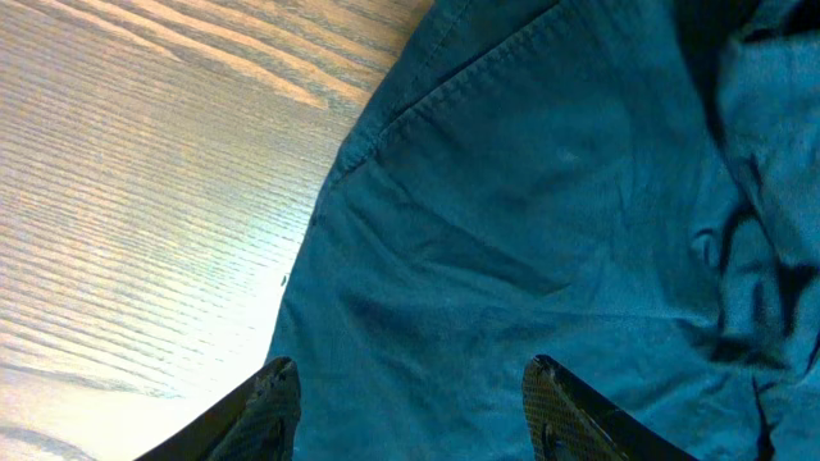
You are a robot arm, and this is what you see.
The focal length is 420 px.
Operator: The cloth at 568,211 on the left side of the tool? Return a boolean.
Robot: false
Operator: Compute the distance along the gripper's forward axis from the finger tips to the cloth at 568,211. Roughly is fine.
Robot: 14 cm
